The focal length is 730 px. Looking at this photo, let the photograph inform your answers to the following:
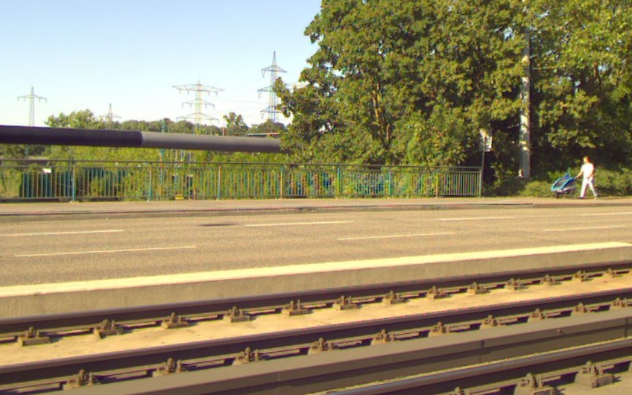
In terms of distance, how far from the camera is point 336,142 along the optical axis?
3391 centimetres

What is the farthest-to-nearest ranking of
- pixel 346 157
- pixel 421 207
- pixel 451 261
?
pixel 346 157, pixel 421 207, pixel 451 261

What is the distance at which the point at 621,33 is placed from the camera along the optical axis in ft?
112

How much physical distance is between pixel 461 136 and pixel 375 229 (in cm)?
1728

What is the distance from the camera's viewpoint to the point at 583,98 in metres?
33.9

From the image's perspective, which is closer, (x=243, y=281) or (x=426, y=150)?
(x=243, y=281)

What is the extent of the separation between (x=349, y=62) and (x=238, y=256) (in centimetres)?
2457

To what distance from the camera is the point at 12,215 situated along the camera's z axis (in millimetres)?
16783

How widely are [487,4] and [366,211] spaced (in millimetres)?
19621

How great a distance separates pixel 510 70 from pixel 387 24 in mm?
5777

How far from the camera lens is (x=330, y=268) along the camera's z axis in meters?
9.37

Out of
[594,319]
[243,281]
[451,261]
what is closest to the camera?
[594,319]

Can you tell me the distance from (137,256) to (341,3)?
28.0 metres

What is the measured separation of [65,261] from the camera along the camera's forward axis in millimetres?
10223

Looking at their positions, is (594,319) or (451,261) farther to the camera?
(451,261)

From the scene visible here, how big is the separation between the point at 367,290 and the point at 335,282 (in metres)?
0.78

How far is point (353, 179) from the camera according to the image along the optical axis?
31.8 meters

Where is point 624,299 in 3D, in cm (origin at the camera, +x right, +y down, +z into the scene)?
(359, 114, 910)

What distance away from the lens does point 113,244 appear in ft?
40.0

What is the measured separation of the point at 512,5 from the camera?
33.6 meters

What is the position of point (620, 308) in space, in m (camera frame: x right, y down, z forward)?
(3.05, 1.07, 7.80)

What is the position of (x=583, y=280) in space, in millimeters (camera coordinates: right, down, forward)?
(3665, 1085, 10619)

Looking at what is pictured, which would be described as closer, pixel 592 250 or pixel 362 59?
pixel 592 250
